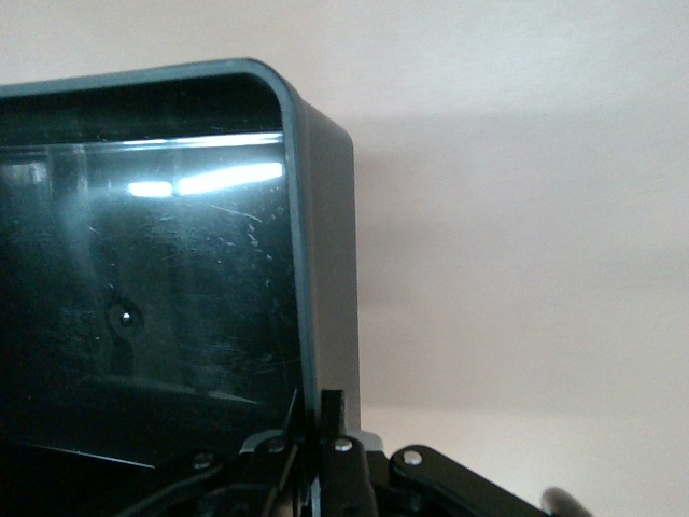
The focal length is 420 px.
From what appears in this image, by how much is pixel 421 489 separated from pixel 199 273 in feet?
0.60

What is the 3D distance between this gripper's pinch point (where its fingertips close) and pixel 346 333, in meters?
0.03

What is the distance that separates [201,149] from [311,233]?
4.84 inches

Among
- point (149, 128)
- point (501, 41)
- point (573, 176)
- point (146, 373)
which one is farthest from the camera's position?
point (573, 176)

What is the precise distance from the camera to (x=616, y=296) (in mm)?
339

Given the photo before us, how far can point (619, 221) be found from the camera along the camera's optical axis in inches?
12.61

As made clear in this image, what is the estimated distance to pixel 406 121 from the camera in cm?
31.7

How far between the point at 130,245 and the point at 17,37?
23.7cm

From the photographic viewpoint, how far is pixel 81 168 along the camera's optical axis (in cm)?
23.6

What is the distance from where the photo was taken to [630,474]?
39.1cm

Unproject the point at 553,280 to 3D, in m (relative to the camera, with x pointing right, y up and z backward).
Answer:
(0.170, -0.017, -0.342)

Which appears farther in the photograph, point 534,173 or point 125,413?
point 534,173

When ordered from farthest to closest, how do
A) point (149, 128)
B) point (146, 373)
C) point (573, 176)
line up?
point (573, 176) > point (146, 373) > point (149, 128)

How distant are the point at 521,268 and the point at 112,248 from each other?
0.985 feet

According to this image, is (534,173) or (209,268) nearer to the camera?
(209,268)

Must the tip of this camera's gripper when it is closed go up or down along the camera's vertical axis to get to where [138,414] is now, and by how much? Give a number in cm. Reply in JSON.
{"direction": "down", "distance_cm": 4.2}

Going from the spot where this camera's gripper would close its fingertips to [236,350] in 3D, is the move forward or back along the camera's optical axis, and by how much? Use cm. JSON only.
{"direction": "forward", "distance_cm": 8.5}

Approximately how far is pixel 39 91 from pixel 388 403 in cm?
36.1

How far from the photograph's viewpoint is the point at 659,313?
0.34 meters

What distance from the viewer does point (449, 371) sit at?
0.38 meters

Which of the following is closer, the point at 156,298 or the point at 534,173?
the point at 156,298

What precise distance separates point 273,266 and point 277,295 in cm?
1.7

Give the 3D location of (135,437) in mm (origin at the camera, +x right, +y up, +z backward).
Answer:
(-142, -119, -275)

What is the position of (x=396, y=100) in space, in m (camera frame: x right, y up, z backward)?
(0.037, 0.120, -0.314)

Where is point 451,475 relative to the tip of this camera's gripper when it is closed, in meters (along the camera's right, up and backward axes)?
(0.036, 0.007, 0.062)

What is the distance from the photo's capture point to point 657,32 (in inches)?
10.97

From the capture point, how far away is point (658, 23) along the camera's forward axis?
277 mm
